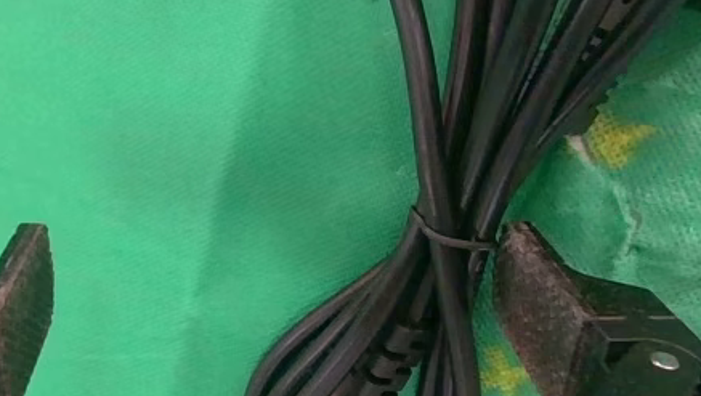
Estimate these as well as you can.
Compare pixel (x=366, y=278) with pixel (x=589, y=371): which one is closer to the camera?
pixel (x=589, y=371)
how far away is pixel (x=454, y=170) from the camera in this shot
I need it in centimeters. Roughly is fine. Leave out the unit.
15
How far apart are the coil near (x=449, y=218) and pixel (x=230, y=44) in real space, point to point, in centimeters? Roughly is fine. Leave out the unit.
7
Judging by depth only, is pixel (x=109, y=2) nearer to the viewer than the coil near (x=449, y=218)?
no
Distance of pixel (x=40, y=157) from the lens, in centimeters? Roughly is fine. Leave out the unit.
19
What depth does the camera see pixel (x=125, y=233) at, in centimeters? Roughly is fine. Leave out the unit.
19
i need the depth for pixel (x=230, y=44)
I need it in centimeters. Roughly is fine. Leave out the unit.
17
